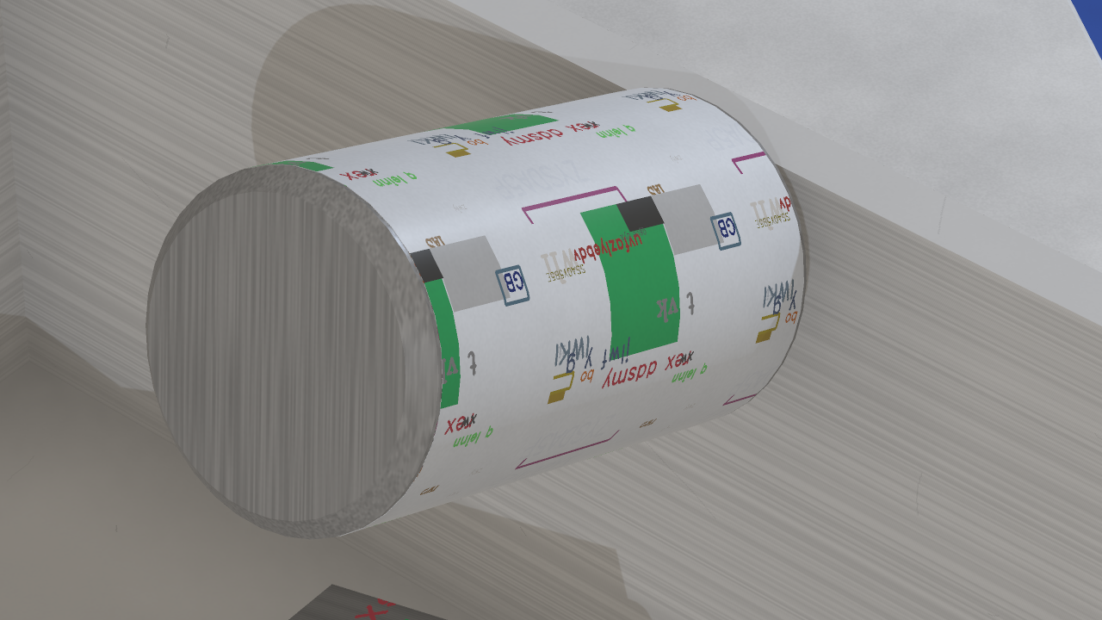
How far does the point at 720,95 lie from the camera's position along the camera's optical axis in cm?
89.6

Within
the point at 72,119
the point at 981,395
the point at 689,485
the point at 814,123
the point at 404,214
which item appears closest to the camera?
the point at 404,214

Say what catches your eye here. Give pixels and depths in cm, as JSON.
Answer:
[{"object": "can", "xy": [470, 306], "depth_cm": 79.1}]

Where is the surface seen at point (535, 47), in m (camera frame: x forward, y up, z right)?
(0.908, 0.052, -0.003)

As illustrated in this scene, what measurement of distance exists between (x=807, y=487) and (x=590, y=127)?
0.11m

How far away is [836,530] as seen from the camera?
0.93 meters

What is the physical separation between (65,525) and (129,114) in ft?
0.33

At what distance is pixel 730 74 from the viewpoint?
1.18 meters

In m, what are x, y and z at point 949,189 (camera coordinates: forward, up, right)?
(1.145, 0.030, 0.099)

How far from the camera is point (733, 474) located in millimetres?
937

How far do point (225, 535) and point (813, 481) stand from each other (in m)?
0.17

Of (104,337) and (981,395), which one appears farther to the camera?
(104,337)

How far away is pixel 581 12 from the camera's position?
3.931 feet

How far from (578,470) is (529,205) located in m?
0.16

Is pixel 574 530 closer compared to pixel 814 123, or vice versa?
pixel 574 530

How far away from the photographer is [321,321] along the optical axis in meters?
0.79

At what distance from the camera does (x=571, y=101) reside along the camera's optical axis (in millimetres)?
909

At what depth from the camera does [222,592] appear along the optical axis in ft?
3.37
